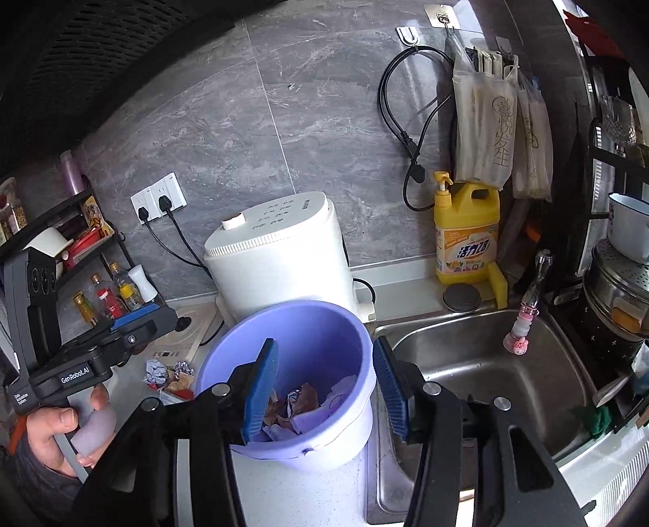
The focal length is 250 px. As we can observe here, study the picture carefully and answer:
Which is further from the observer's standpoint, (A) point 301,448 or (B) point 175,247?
(B) point 175,247

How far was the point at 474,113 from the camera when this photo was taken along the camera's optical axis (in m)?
0.30

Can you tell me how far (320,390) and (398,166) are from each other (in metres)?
0.43

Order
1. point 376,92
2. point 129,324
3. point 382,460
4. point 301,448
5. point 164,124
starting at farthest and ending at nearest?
point 164,124, point 376,92, point 382,460, point 301,448, point 129,324

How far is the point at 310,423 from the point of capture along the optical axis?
9.80 inches

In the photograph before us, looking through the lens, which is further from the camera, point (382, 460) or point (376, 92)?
point (376, 92)

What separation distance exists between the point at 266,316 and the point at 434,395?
268 mm

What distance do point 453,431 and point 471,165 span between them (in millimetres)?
450

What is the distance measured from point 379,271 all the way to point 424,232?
0.451 ft

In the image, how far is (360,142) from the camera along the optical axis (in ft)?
1.39

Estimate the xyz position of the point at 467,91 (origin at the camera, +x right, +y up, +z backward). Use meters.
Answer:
(0.248, 0.325, -0.287)

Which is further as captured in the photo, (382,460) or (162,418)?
(382,460)

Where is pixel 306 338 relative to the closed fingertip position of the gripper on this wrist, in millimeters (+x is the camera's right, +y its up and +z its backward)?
(-25, -44, -198)

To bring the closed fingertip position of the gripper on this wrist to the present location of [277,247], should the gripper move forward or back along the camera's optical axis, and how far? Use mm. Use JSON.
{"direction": "forward", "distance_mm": 169}

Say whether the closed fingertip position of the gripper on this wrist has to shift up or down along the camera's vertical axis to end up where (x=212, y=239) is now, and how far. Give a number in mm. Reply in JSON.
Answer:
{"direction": "up", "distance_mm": 95}

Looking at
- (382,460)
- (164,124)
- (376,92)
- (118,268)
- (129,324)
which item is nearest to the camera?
(129,324)

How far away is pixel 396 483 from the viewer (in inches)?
8.83

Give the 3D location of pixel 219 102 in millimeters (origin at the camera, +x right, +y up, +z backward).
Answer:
(-213, 357, -382)

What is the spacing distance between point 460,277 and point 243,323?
0.43 meters

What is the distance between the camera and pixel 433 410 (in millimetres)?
67

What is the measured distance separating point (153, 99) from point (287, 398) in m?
0.68

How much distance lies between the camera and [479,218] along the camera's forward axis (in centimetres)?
39.9

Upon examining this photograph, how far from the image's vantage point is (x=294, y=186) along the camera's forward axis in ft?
1.58

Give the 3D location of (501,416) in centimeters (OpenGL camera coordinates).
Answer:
(5.8, -4.5, -5.6)

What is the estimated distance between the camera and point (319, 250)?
1.023 feet

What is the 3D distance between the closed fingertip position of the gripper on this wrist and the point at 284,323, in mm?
201

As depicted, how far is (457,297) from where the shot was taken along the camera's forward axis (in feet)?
1.48
